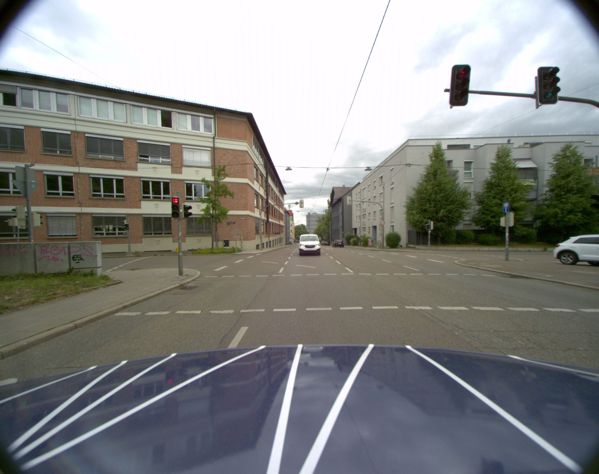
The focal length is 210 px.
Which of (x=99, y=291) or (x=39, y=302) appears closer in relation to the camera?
(x=39, y=302)

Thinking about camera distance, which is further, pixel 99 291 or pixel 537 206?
pixel 537 206

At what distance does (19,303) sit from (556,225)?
37.8 metres

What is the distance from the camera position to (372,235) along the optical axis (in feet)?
131

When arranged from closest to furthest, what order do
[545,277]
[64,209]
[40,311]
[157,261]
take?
[40,311], [545,277], [157,261], [64,209]

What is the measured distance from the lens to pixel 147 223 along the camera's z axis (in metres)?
21.3

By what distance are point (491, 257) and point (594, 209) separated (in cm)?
1205

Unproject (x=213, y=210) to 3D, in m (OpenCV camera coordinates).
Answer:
(-8.16, -2.73, 19.69)

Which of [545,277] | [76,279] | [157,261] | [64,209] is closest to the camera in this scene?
[76,279]

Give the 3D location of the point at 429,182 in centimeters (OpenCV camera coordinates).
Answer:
(1431, -630, 2329)

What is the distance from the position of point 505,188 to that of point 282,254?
24.2 m

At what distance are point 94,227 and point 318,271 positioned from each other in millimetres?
22620

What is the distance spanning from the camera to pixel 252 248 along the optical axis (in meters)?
26.3

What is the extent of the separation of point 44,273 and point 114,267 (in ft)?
17.9

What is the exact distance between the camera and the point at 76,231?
63.6 ft

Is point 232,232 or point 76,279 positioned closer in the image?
point 76,279

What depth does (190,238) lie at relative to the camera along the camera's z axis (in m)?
22.6

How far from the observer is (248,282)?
8079 mm

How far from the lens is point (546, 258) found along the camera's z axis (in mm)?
16160

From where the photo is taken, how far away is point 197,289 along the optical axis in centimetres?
728

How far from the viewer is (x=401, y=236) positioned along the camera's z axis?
2794 cm

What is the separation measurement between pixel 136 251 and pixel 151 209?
436 cm

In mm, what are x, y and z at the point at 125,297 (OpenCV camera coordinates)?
(-5004, 1656, 5997)
